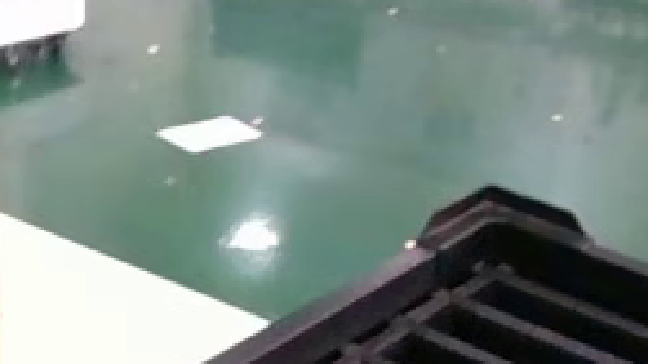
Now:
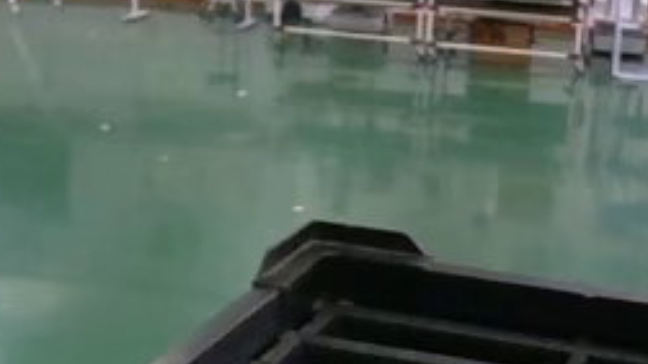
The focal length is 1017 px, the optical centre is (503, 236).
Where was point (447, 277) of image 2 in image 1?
[602, 264]
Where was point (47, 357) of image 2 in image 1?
[310, 222]
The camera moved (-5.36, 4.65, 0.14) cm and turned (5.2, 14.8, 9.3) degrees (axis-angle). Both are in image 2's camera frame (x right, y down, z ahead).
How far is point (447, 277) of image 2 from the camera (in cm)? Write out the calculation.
Same point in image 1: (602, 264)
Lens distortion: small
With the camera's turn undone = (602, 264) rotated by (-5.2, -14.8, -9.3) degrees = (349, 362)
Shift in x = 349 − 447 = -98 px
Pixels from centre = 349 − 503 = -154 px
Depth = (focal length × move right − pixels from centre × move ahead) ÷ shift = (1017 × (-5.36) − (-154) × 0.14) ÷ (-98) = (-5451.12 − (-21.56)) ÷ (-98) = -5429.56 ÷ (-98) = 55.4 cm
